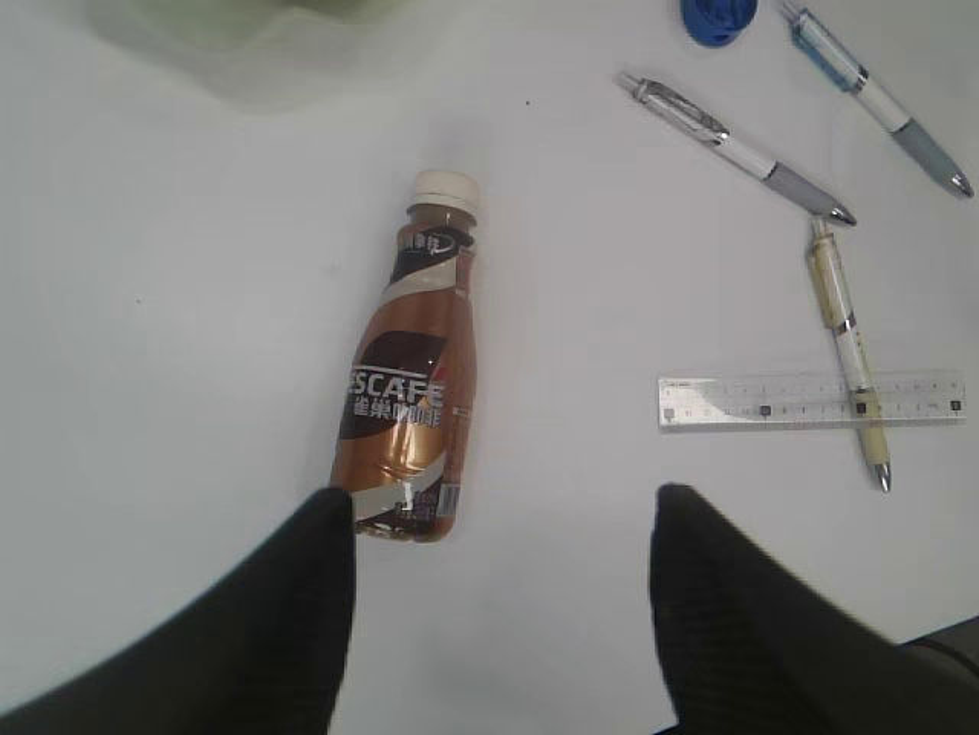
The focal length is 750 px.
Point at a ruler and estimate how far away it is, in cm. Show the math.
Location: (915, 398)
Edges: (660, 405), (964, 397)
Span in pixels = √((964 - 660)² + (405 - 397)²) = 304 px
Actual span ≈ 16.9 cm
Distance from the camera = focal length · actual span / span in pixels = 750 · 16.9 / 304 = 41.7 cm
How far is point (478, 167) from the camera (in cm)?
38.5
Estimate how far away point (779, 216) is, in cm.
40.4
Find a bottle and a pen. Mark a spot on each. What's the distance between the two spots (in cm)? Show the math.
Bottle: pixel (413, 374), depth ≈ 31.4 cm
Pen: pixel (653, 95), depth ≈ 39.2 cm
Gap in the image plane ≈ 18.3 cm
Depth gap = 39.2 - 31.4 = 7.8 cm
Distance = √(gap in the image plane² + depth gap²) = √(18.3² + 7.8²) = 19.9 cm
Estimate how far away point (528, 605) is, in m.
0.369
